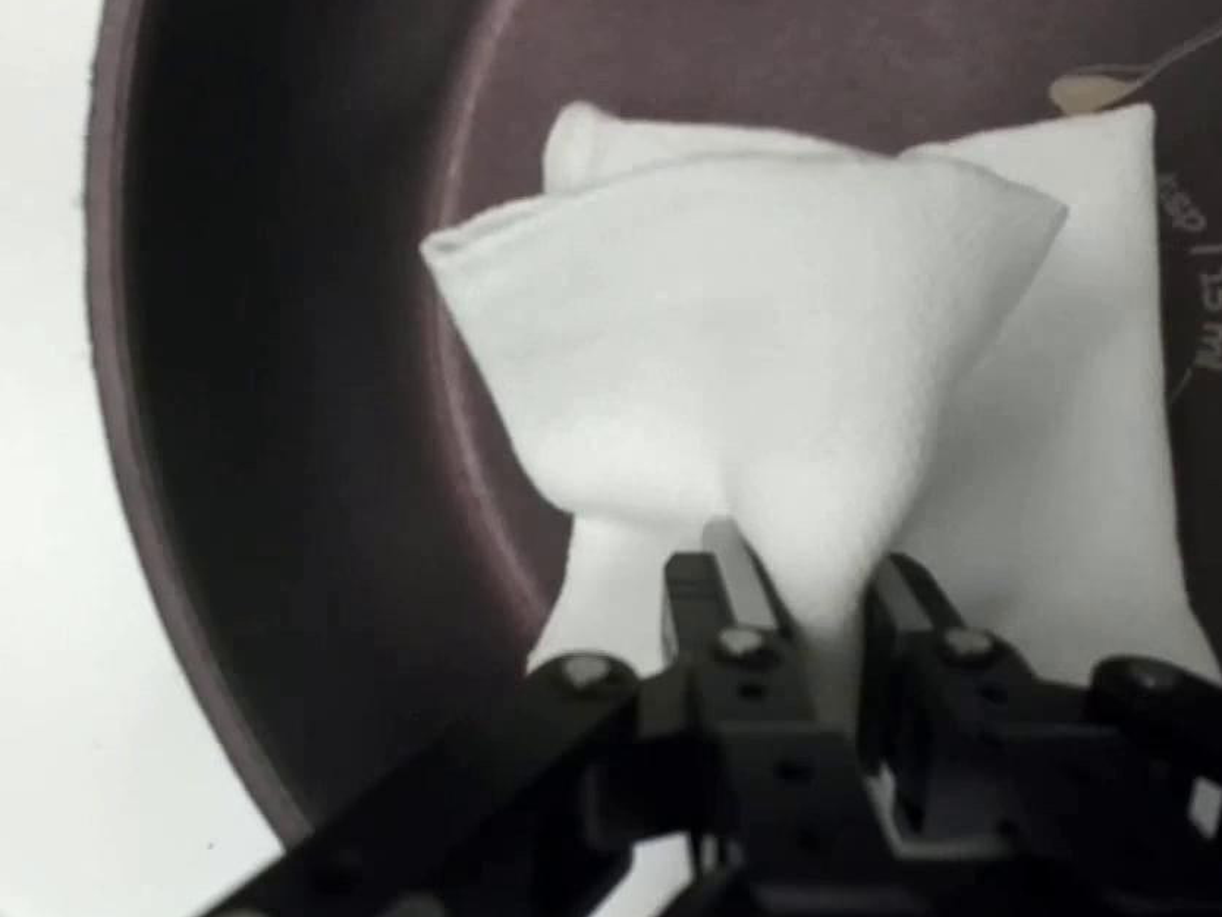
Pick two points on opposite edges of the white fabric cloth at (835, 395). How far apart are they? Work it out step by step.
Physical span ≈ 10.0 cm
Edges: (510, 433), (1161, 358)
Span in pixels = sqrt((1161 - 510)^2 + (433 - 358)^2) = 655 px
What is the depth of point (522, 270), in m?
0.16
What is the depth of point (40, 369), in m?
0.25
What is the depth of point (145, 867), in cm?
27.2
